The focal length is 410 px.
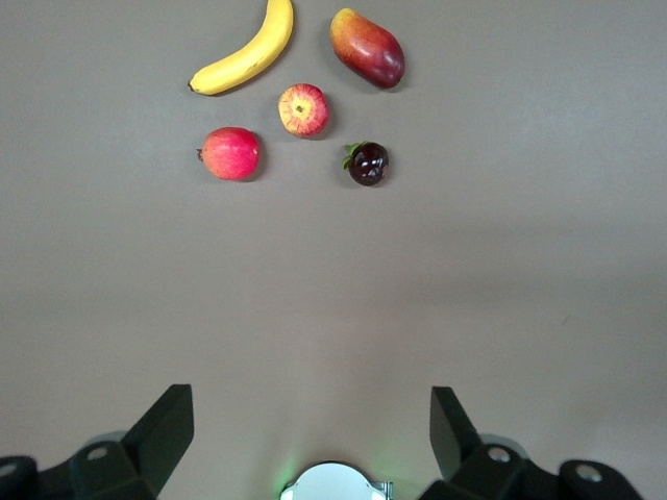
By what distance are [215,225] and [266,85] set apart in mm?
228

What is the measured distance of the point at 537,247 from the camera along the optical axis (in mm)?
626

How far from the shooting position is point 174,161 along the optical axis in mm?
626

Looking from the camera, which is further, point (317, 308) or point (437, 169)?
point (317, 308)

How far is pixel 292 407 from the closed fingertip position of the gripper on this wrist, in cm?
58.3

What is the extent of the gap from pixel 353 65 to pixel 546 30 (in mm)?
279

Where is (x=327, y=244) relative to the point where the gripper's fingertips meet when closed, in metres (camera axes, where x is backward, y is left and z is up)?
(-0.477, 0.004, 0.078)

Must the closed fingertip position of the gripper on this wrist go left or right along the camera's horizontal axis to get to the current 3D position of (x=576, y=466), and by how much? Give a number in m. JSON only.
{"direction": "right", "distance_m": 0.070}

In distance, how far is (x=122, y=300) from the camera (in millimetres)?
677

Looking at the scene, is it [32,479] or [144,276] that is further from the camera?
[144,276]

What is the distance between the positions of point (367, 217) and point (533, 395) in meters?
0.41

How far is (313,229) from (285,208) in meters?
0.06

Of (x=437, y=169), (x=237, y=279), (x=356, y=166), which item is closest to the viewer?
(x=356, y=166)

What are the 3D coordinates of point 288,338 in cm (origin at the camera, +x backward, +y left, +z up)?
(-67.8, 8.2, -14.0)

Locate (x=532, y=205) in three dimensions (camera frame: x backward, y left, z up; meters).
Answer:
(-0.613, -0.298, 0.074)

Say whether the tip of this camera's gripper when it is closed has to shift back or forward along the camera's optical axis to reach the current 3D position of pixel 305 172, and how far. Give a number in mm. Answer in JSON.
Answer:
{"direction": "forward", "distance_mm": 457}

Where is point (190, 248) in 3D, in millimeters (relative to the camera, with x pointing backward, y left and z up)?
(-654, 238, 10)

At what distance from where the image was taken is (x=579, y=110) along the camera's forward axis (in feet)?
1.91

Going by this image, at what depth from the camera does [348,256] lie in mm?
644

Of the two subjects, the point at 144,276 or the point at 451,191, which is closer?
the point at 451,191

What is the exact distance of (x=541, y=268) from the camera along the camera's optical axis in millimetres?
633

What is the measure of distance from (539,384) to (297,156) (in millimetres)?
549

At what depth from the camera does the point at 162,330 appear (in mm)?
686

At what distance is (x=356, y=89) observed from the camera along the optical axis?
59.2 cm

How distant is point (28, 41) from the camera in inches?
23.52

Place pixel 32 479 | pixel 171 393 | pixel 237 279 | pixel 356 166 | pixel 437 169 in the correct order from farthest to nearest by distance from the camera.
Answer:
pixel 237 279 > pixel 437 169 > pixel 356 166 > pixel 171 393 > pixel 32 479

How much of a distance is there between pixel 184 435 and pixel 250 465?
68.1cm
